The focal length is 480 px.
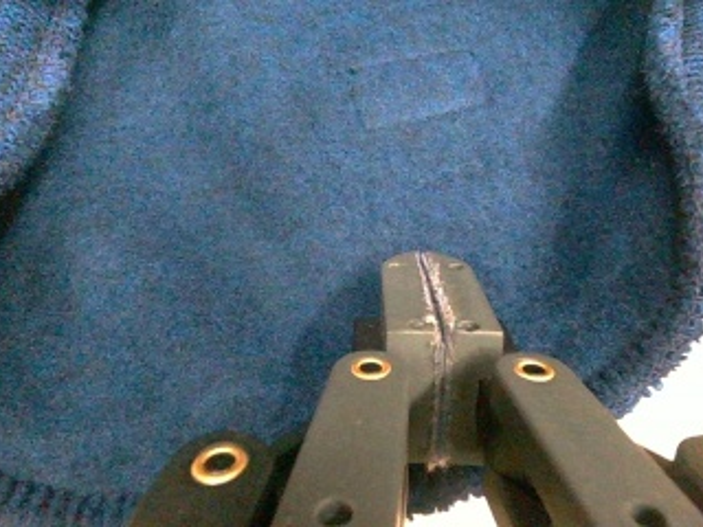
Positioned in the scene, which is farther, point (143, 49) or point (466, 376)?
point (143, 49)

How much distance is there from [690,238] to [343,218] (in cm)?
7.5

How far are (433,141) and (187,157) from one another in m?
0.057

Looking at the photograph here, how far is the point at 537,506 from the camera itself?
64 millimetres

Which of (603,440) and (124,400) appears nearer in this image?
(603,440)

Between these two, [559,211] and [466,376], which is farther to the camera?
[559,211]

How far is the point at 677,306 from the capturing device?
9.5 cm

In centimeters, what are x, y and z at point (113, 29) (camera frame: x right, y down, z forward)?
(-5.6, -5.5, 11.5)

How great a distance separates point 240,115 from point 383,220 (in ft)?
0.132

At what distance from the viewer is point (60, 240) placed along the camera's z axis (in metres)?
0.104

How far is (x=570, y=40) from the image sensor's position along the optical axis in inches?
4.94

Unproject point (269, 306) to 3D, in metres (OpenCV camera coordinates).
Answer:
(-0.018, 0.010, 0.109)

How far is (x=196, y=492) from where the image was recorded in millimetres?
53

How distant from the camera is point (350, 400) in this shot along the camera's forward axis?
0.066 metres

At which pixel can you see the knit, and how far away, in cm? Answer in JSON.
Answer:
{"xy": [242, 220], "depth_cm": 10.9}

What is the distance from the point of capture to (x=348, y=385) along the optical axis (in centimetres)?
6.9

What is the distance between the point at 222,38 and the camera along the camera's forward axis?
0.111 m

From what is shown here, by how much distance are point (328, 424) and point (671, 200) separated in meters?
0.092
